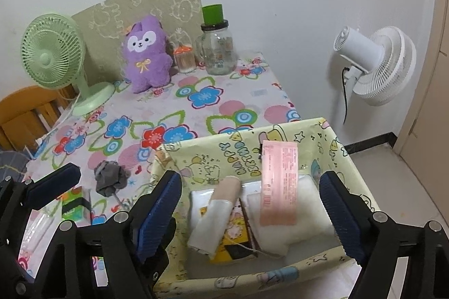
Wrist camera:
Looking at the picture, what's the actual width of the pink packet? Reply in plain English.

A gripper closing on the pink packet needs an opening of about 37 millimeters.

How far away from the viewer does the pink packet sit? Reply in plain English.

The camera is separated from the pink packet by 227 millimeters.

